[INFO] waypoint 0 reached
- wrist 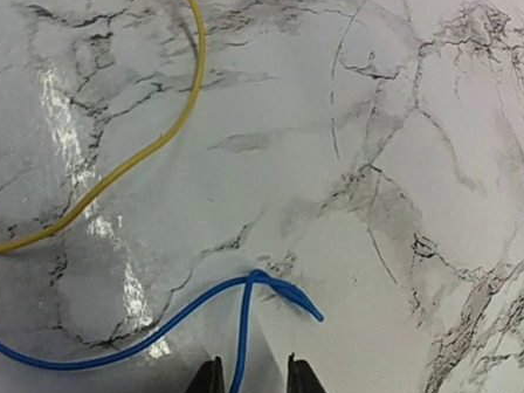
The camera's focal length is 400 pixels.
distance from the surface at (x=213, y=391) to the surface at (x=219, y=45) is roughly 0.099 metres
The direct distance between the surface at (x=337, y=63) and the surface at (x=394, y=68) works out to 0.031 metres.
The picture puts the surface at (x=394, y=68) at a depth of 0.152 metres.
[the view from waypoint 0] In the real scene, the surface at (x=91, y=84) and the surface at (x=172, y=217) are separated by 0.044 metres, point to point.
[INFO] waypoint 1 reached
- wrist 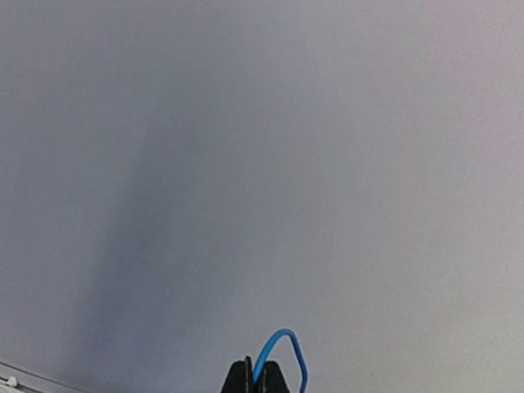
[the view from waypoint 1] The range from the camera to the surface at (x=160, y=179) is 0.272 metres.
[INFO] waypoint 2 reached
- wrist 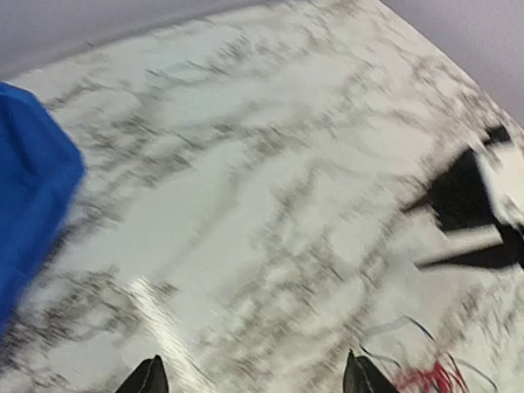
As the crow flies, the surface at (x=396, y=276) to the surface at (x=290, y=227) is 0.114 metres.
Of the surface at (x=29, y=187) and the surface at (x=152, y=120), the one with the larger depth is the surface at (x=152, y=120).
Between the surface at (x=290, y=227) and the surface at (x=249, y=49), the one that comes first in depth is the surface at (x=290, y=227).
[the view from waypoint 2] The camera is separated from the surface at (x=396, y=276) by 0.360 metres.
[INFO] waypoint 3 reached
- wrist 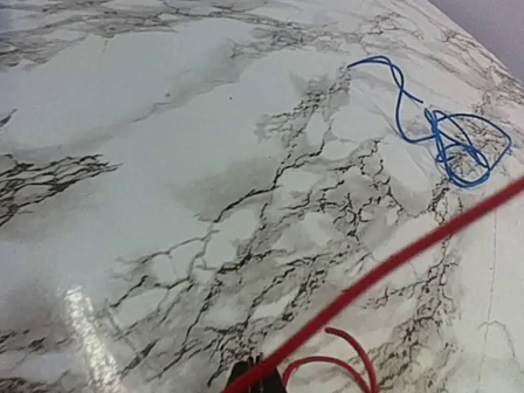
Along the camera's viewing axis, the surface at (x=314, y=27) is 0.301 metres out.
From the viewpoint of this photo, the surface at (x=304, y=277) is 0.151 metres away.
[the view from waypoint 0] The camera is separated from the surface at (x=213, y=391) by 0.078 metres.
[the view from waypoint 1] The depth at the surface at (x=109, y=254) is 0.314 metres.
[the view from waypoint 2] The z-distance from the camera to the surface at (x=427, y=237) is 0.391 metres.
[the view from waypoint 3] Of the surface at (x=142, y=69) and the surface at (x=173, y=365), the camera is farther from the surface at (x=142, y=69).
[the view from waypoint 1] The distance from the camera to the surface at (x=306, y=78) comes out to 0.232 metres.
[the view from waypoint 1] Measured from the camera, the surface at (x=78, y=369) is 0.430 metres away.
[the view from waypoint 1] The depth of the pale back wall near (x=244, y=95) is 0.238 metres.
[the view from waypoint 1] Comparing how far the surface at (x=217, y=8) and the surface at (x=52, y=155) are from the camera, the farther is the surface at (x=52, y=155).
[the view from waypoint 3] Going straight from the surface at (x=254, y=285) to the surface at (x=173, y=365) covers 0.042 metres.
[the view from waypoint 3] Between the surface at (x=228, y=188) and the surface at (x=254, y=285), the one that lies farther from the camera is the surface at (x=228, y=188).
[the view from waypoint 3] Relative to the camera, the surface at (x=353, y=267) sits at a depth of 0.162 metres.
